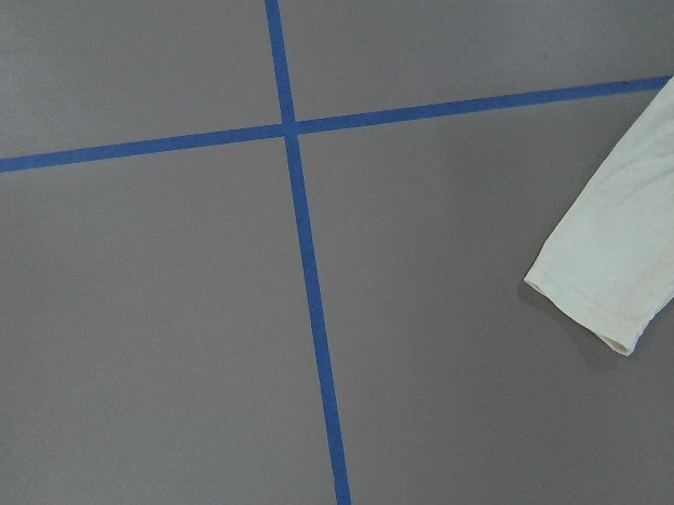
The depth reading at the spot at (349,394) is 36.1 cm.
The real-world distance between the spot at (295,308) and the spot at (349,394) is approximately 7.3 cm.
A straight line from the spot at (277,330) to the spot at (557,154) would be 25.0 cm long.
